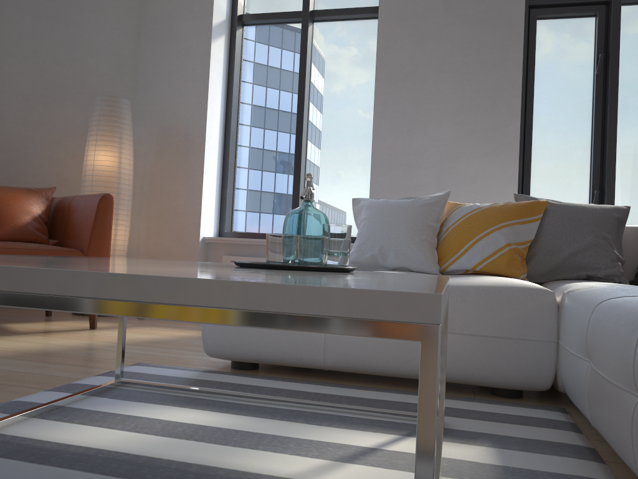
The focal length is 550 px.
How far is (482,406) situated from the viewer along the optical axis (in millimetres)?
1835

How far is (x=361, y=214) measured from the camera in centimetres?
296

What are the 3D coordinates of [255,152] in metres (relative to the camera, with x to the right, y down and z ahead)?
(-0.54, -0.74, 4.67)

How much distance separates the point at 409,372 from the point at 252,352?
611 millimetres

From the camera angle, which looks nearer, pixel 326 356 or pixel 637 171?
pixel 326 356

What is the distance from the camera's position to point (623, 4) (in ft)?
13.2

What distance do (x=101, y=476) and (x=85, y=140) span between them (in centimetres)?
364

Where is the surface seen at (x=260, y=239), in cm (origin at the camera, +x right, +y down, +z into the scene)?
(-47, 0, 449)

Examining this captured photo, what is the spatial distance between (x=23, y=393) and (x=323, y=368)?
103cm

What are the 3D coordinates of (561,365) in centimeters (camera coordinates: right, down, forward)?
(80, 42, 183)

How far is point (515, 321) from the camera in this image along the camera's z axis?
194 cm

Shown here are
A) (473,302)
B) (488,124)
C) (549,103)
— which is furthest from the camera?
(549,103)

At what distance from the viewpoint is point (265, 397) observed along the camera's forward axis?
5.71 ft

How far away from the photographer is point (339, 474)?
47.1 inches

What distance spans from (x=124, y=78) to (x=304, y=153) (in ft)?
5.09

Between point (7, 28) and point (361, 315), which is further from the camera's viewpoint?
point (7, 28)

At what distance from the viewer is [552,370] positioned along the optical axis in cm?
191

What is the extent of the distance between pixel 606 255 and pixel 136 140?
11.4 feet

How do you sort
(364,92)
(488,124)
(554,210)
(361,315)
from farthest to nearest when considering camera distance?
(364,92), (488,124), (554,210), (361,315)

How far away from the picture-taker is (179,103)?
4.35m

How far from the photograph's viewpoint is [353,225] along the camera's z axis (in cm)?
444

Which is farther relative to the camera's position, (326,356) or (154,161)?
(154,161)

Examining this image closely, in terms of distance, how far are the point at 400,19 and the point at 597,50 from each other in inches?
57.4
